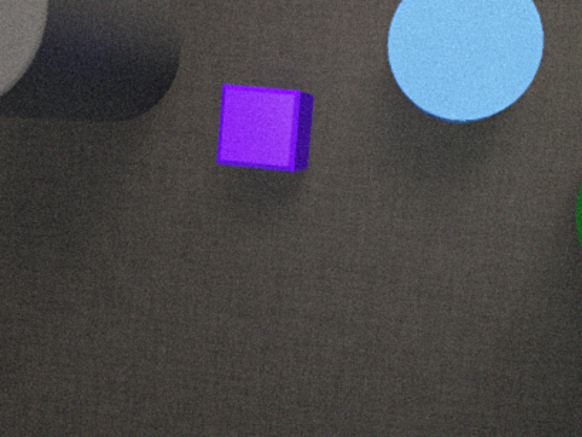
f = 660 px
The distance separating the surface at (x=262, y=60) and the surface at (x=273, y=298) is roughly 0.082 metres.
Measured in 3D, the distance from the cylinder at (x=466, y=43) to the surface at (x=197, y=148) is 0.100 metres.
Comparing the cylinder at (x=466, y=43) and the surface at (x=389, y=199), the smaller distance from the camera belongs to the cylinder at (x=466, y=43).
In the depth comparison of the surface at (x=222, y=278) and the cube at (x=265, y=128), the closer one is the cube at (x=265, y=128).
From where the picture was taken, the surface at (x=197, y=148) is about 0.232 metres away.
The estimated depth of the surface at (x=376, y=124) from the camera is 0.218 metres.
